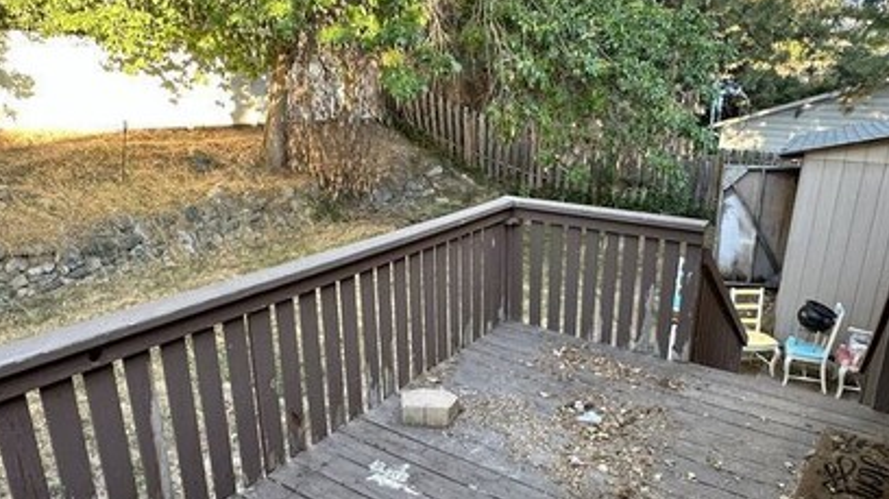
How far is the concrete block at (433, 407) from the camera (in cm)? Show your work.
Endpoints: (399, 407), (460, 407)
True span ≈ 27.7 cm
Span in pixels = 460 − 399 = 61 px
Focal length ≈ 610 px
Depth = focal length × true span ÷ span in pixels = 610 × 27.7 ÷ 61 = 277.0 cm
